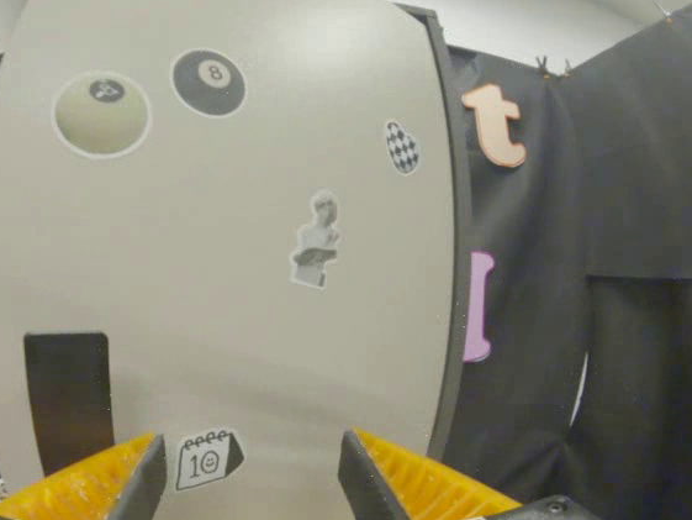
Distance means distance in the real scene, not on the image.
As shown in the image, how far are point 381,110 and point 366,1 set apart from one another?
0.472 ft

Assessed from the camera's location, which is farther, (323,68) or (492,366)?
(492,366)

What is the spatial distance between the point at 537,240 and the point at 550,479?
2.902ft

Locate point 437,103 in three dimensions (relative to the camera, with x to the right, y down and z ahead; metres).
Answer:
(0.100, -0.177, 0.371)

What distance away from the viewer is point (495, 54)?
3.512ft

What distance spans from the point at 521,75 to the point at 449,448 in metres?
1.273

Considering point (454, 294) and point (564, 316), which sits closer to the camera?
point (454, 294)

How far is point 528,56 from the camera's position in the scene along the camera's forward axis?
110.3 cm

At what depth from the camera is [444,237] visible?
36.1 cm

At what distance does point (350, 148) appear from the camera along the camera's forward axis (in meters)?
0.264

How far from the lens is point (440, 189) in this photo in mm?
359

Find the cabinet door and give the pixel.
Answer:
(228, 300)

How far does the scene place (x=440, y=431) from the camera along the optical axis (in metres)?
0.365

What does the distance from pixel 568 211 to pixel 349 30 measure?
40.13 inches

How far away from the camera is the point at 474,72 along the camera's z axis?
3.375ft

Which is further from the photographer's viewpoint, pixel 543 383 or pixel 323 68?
pixel 543 383

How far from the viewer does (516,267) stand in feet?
3.349

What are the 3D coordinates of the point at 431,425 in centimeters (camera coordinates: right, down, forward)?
(9.2, 17.9, 36.0)
